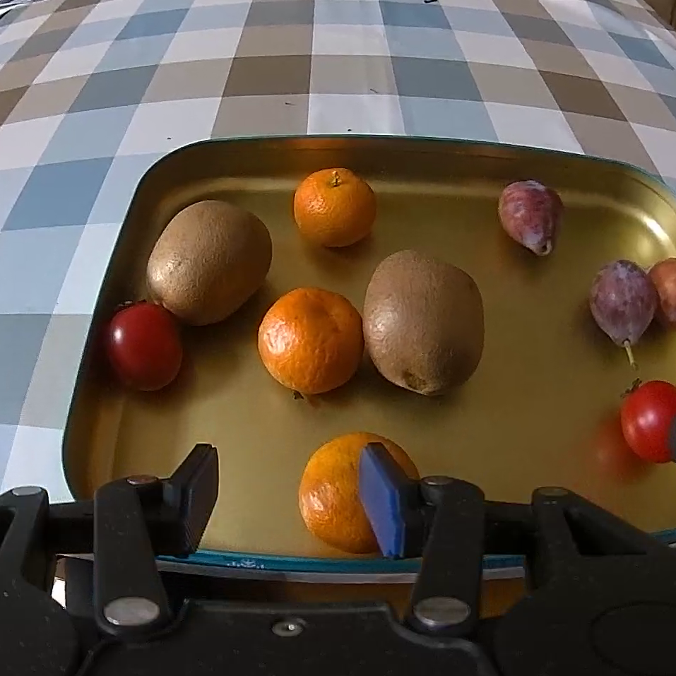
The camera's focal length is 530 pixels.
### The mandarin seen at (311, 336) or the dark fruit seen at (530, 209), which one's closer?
mandarin

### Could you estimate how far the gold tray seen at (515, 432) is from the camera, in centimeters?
21.0

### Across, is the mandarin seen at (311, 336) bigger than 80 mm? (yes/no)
no

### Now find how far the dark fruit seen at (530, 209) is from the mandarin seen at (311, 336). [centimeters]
13.4

